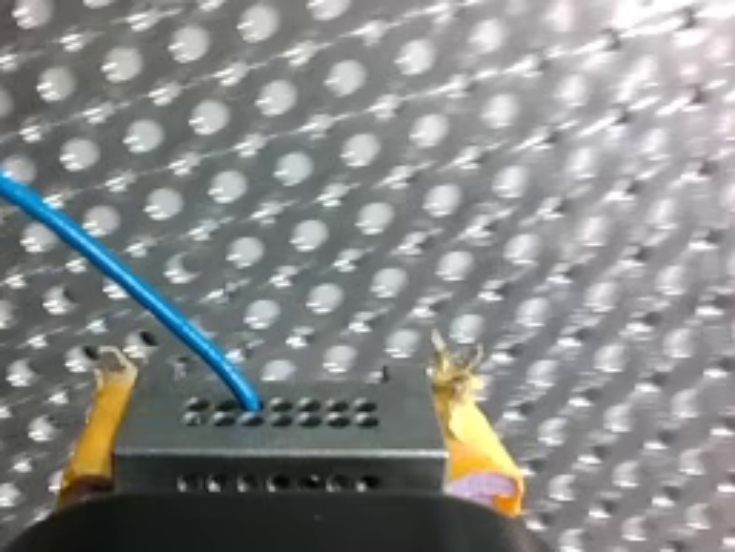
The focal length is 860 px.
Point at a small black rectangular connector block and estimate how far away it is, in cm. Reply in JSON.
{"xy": [341, 436], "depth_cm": 10.9}
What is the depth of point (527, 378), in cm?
27.9
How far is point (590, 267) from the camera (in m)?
0.266
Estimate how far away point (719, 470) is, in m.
0.294
